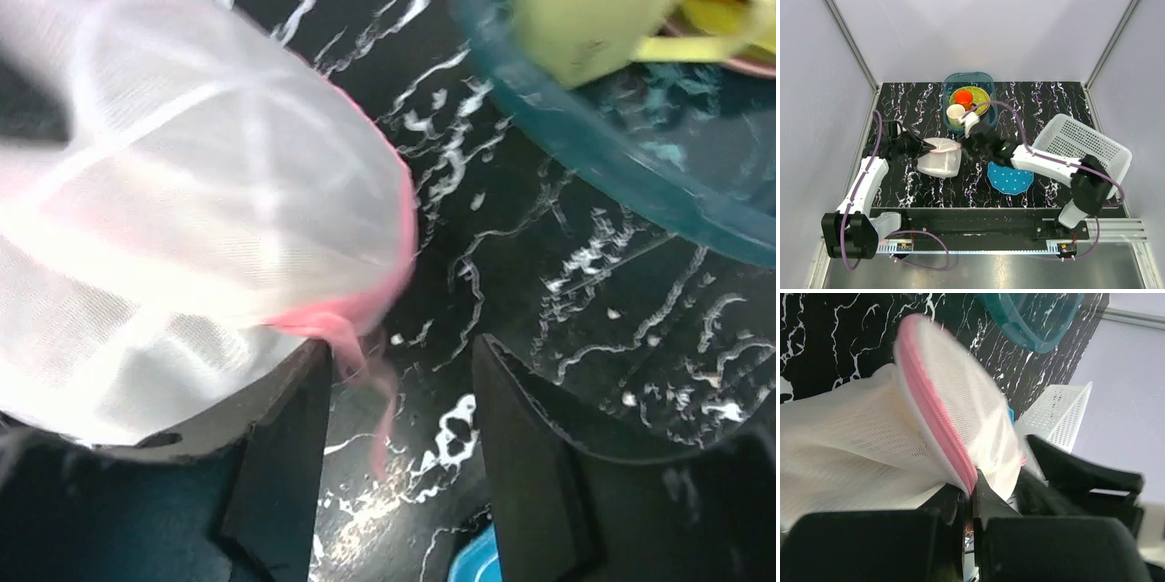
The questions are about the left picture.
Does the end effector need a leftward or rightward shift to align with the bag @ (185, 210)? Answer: Left
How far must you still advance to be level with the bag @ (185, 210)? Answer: ~2.3 centimeters
